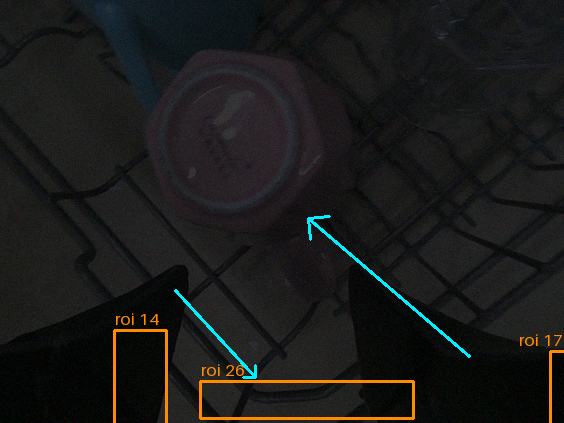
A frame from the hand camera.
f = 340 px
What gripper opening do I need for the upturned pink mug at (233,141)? The width of the upturned pink mug at (233,141) is 7.5 cm.
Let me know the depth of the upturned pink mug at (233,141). From the look of it, the upturned pink mug at (233,141) is 10.9 cm from the camera.
